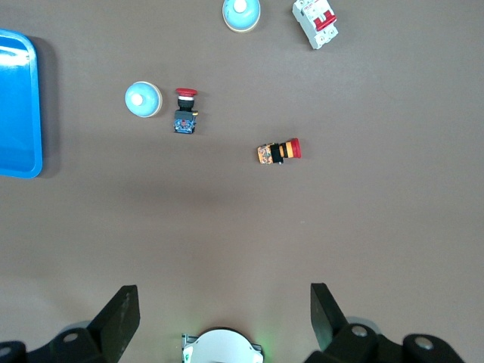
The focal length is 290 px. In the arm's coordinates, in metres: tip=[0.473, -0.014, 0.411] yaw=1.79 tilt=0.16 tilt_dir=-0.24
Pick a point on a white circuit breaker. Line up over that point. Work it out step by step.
White circuit breaker: at (314, 15)
Where the gripper would land: (251, 157)
Gap right in the picture ≈ 0.097 m
Gap up in the picture ≈ 0.228 m
Picture right, in the arm's axes = (cos(yaw), sin(yaw)) = (cos(1.79), sin(1.79)) = (-0.217, 0.976)
Picture up, in the arm's axes = (-sin(yaw), cos(yaw)) = (-0.976, -0.217)
Move = gap right × picture right + gap up × picture up = 0.097 × (-0.217, 0.976) + 0.228 × (-0.976, -0.217) = (-0.244, 0.045) m
New position = tip + move = (0.473, -0.014) + (-0.244, 0.045) = (0.229, 0.031) m
Length of the move = √((-0.244)² + 0.045²) = 0.248 m
Lined up before moving (within 0.02 m)? 0.248 ≥ 0.02, so no
